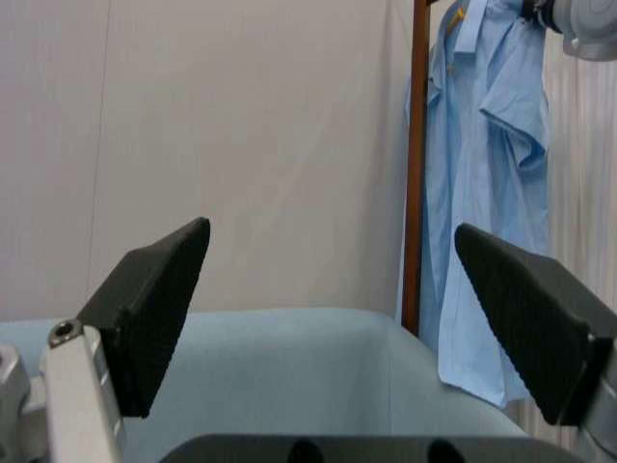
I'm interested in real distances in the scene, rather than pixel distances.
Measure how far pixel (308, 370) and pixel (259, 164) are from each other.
Straight line: 329 mm.
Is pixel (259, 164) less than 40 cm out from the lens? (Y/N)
N
